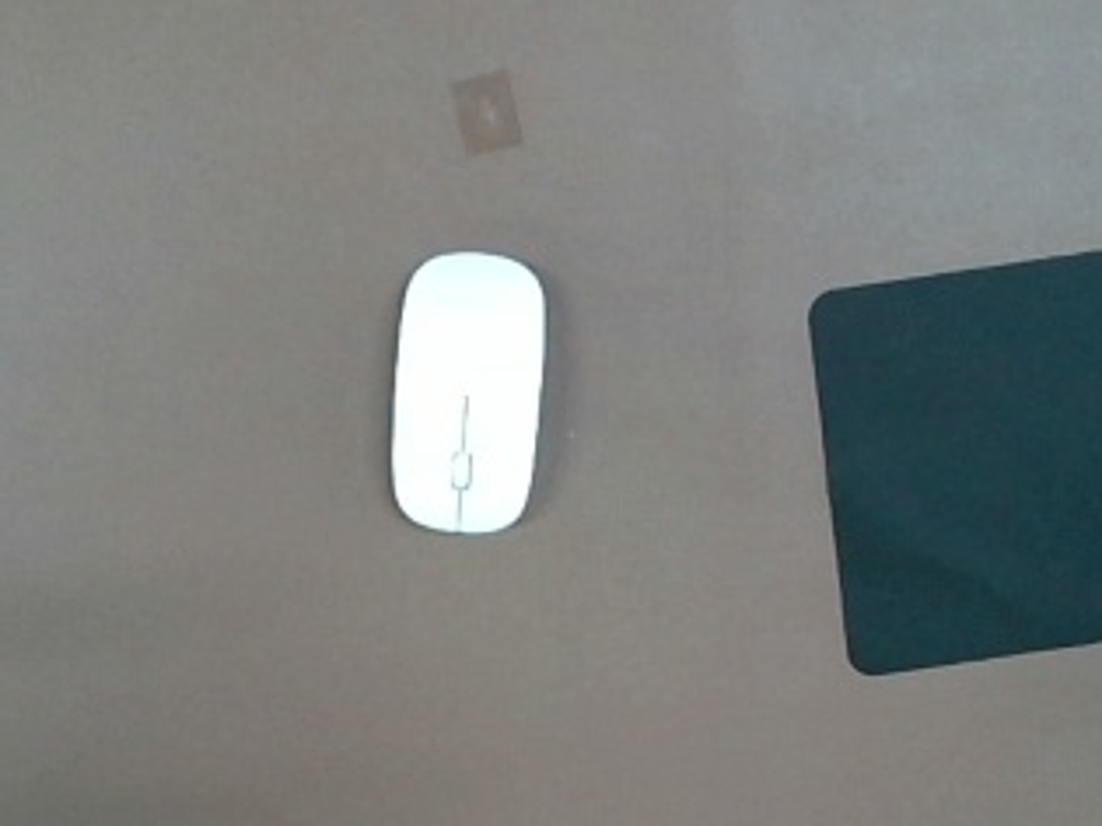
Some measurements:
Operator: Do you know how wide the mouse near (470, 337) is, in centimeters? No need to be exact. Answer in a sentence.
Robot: It measures about 6 cm.
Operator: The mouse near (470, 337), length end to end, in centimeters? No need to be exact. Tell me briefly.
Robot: Best guess, 11 cm.
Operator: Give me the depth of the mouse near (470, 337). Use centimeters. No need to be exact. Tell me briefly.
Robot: Depth: 54 cm.
